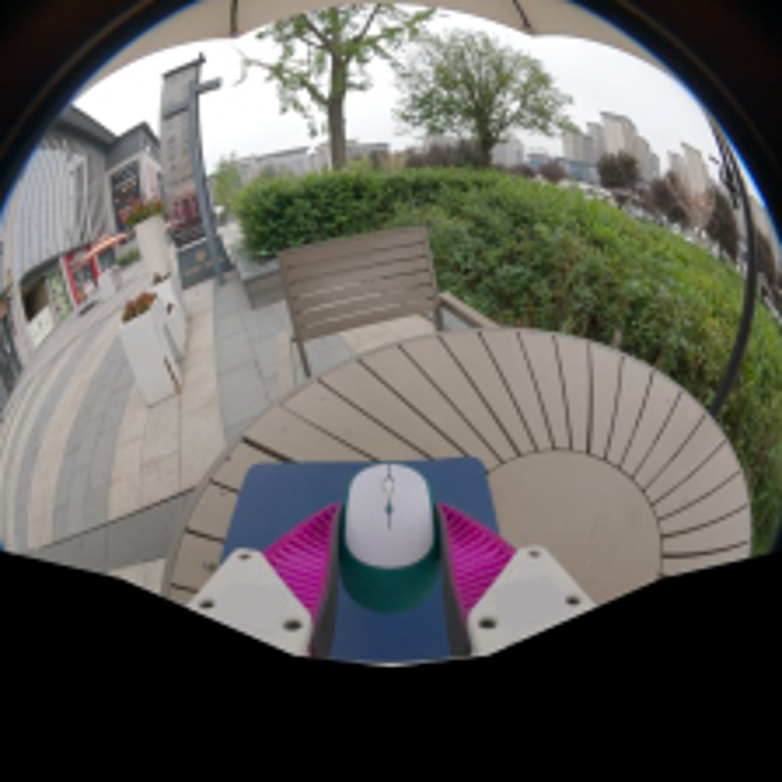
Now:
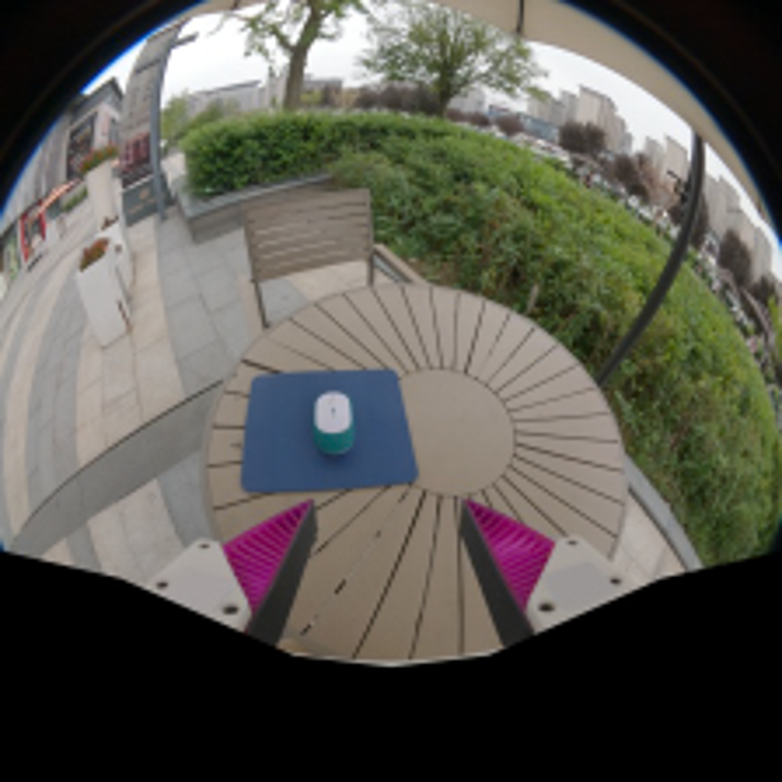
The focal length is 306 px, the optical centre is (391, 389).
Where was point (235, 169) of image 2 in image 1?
[289, 231]
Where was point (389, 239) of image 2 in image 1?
[456, 297]
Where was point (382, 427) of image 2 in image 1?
hidden
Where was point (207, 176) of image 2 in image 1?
[260, 238]
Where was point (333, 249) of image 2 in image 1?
[391, 301]
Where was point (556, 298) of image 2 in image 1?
[640, 342]
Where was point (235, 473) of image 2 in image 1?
hidden
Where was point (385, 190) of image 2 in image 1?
[446, 244]
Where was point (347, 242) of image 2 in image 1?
[407, 293]
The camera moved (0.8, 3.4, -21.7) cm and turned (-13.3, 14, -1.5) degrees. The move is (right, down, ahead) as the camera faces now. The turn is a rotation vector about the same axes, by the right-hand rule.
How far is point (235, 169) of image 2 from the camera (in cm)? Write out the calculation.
Match in image 1: (289, 231)
Lens distortion: too large to triangulate
Depth by eye ≈ 214.3 cm
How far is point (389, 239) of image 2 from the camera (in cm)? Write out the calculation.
Match in image 1: (456, 297)
Lens distortion: too large to triangulate
Depth by eye ≈ 220.4 cm
